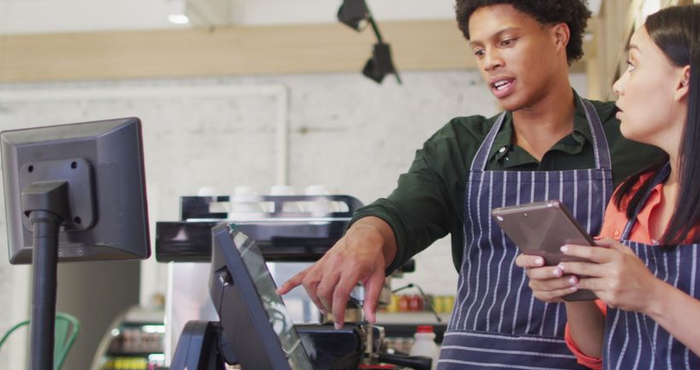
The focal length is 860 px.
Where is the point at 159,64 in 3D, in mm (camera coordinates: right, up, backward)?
(-1455, 917, -6610)

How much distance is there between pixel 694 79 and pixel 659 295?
366 mm

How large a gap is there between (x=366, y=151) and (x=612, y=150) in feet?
14.7

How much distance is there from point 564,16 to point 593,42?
12.8ft

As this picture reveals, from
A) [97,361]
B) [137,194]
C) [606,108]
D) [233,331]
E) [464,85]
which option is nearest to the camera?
[233,331]

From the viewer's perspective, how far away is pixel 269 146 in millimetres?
6438

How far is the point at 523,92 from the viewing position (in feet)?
6.03

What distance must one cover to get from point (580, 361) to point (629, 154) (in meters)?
0.50

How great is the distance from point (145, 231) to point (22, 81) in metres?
5.72

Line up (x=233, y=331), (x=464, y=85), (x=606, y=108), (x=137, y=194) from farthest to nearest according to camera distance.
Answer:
(x=464, y=85)
(x=606, y=108)
(x=137, y=194)
(x=233, y=331)

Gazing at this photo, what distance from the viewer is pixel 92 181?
1534 mm

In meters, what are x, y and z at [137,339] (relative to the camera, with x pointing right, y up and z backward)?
(-1.34, -0.97, -5.50)

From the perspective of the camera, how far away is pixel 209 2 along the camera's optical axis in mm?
6219

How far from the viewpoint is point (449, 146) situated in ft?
6.38

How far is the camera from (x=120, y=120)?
153 centimetres

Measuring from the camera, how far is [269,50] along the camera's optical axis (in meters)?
6.51

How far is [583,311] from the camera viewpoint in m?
1.49

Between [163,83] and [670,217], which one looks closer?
[670,217]

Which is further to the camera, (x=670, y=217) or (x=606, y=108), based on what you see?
(x=606, y=108)

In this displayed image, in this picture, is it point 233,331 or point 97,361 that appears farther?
point 97,361

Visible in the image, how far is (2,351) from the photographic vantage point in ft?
21.2

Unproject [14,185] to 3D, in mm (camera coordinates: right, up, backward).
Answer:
(-630, 0, -1639)

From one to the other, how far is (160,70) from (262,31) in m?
0.83
